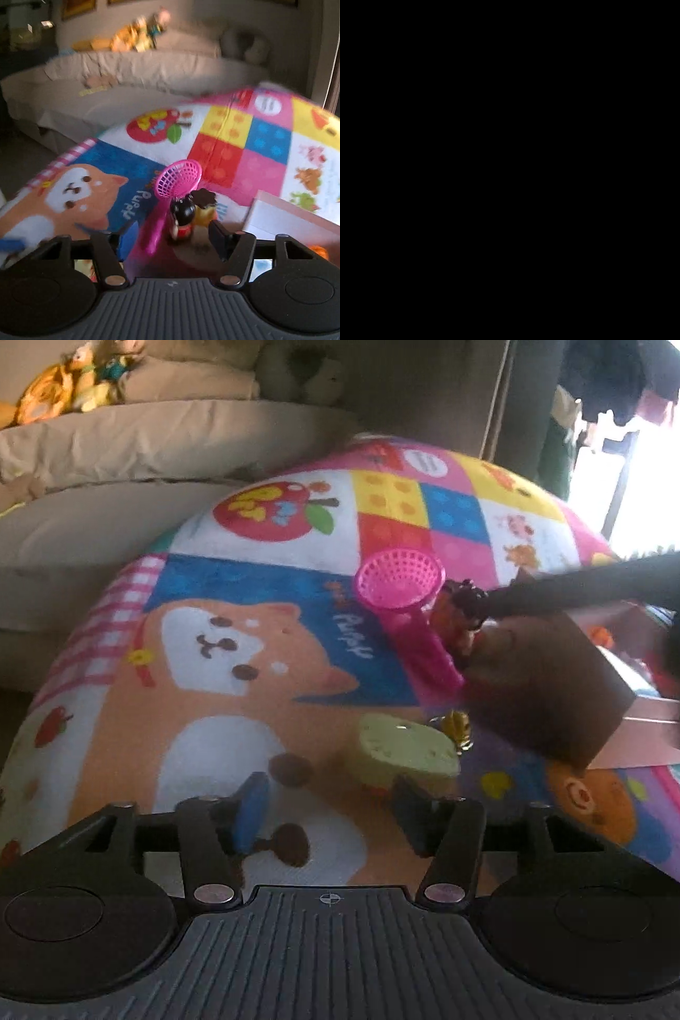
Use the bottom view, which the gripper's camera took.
Would the bright patchwork play mat @ (203, 664) be more than 20 inches from the camera in this shot? no
Depth to the brown box @ (547, 680), please. (Unit: inches) 11.4 inches
For my depth test, please say which of the beige sofa @ (82, 470) and the pink toy strainer @ (398, 585) is the farther object. the beige sofa
Next: the spot at (204, 572) or the spot at (249, 664), which is closer to the camera? the spot at (249, 664)
Let me know whether the spot at (581, 816) is farther from the camera than 3 inches. yes
Of the spot at (321, 593) and the spot at (466, 522), which has the smaller depth? the spot at (321, 593)
Length of the straight line joining the brown box @ (547, 680) and the spot at (575, 437), in inches? 62.1 inches
Please verify whether the lens is less than 20 inches from the spot at (50, 675). yes
